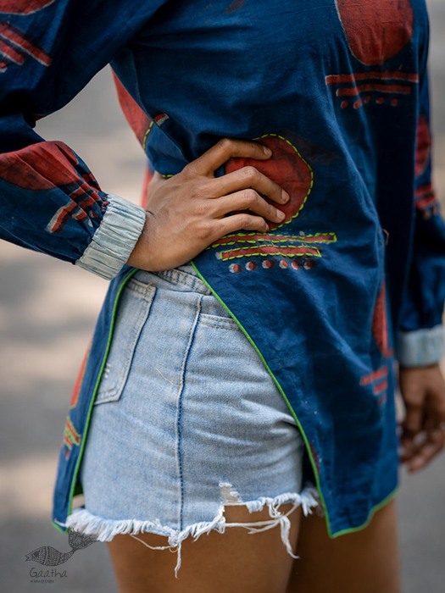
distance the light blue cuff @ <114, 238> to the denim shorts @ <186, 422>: 6.9 inches
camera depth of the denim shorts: 42.2 inches
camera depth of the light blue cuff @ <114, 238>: 42.8 inches
